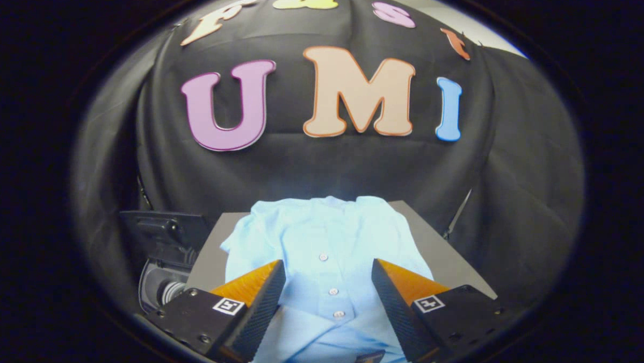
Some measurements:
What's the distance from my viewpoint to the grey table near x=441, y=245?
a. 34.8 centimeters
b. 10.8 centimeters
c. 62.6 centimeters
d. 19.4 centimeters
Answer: d. 19.4 centimeters
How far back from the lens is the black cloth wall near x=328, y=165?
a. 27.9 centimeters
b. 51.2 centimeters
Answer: b. 51.2 centimeters
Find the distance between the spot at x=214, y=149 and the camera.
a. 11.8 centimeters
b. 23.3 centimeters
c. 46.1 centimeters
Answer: c. 46.1 centimeters
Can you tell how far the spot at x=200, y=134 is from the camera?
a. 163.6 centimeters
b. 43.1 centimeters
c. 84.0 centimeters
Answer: b. 43.1 centimeters
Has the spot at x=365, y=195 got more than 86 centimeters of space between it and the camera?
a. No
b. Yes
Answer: a. No
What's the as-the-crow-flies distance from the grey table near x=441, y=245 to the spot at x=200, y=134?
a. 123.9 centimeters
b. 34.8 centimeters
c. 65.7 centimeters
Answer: c. 65.7 centimeters
